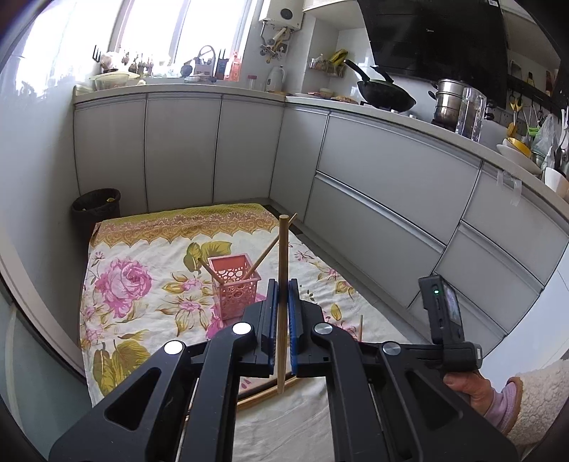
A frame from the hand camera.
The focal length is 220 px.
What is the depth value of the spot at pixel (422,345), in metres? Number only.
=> 0.162
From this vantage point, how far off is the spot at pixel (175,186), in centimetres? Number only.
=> 109.0
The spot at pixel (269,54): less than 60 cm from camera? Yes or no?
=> no
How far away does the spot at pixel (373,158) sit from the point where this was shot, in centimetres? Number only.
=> 81.4
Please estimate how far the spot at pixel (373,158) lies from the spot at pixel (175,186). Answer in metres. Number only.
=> 1.007
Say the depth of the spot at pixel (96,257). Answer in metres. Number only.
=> 0.408
